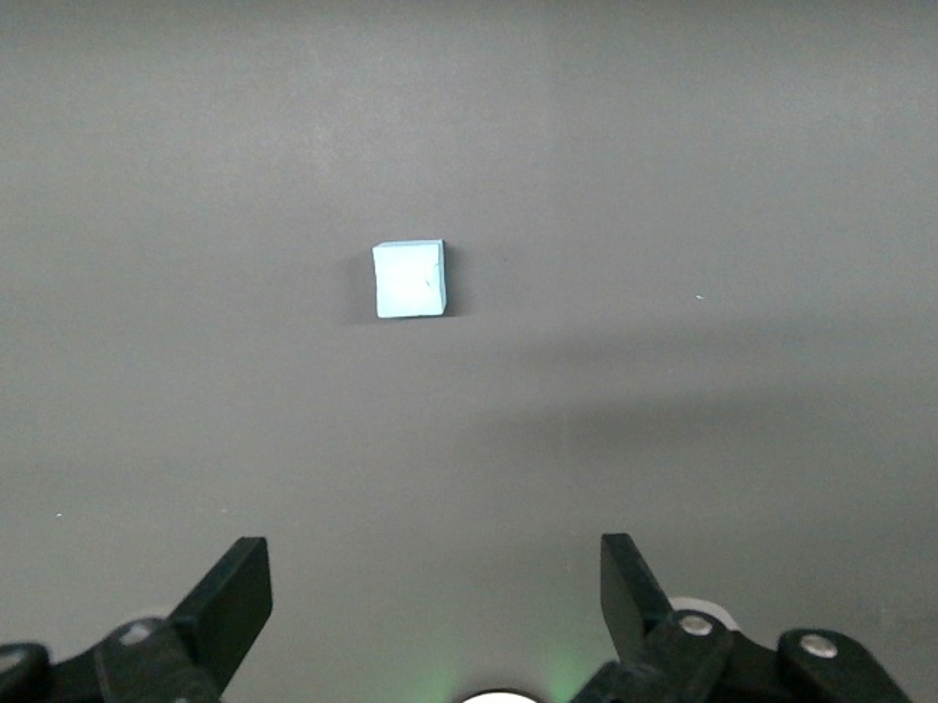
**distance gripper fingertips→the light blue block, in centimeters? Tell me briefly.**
Straight-line range from the fingertips to the light blue block: 36.4 centimetres.

